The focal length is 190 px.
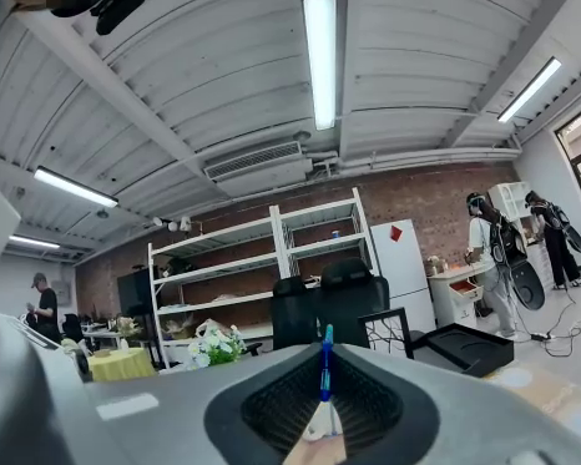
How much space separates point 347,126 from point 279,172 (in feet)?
3.390

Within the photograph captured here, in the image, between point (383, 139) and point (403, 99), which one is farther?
point (383, 139)

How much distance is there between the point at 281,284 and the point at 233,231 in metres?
0.997

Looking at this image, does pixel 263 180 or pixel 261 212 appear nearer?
pixel 263 180

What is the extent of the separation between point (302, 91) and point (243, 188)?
1525 millimetres

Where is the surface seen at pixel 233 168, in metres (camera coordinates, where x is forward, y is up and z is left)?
(2.359, 0.794, 0.720)

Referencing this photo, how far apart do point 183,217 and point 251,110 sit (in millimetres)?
1624

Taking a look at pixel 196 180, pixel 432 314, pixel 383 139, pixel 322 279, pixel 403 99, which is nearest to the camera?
pixel 322 279

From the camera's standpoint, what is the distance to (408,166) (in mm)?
2521

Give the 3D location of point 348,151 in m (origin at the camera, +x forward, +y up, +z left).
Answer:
(2.708, 1.265, -0.844)

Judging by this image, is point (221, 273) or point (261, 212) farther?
point (261, 212)

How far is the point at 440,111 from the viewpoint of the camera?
5.734ft

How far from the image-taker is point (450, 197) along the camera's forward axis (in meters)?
2.315

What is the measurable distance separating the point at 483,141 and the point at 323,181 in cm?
318.7

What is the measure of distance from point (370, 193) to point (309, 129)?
1252 mm

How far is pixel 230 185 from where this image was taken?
2627mm

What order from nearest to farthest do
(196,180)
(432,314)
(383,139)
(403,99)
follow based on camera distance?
(432,314) → (403,99) → (383,139) → (196,180)

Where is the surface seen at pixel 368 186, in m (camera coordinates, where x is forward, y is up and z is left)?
(2.646, 0.720, -1.144)

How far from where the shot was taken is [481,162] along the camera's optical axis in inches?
91.22

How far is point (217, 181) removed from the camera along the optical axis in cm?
251.6

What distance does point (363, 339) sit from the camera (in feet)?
1.199

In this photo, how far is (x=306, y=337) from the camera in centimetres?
137.7

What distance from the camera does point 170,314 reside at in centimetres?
236.4
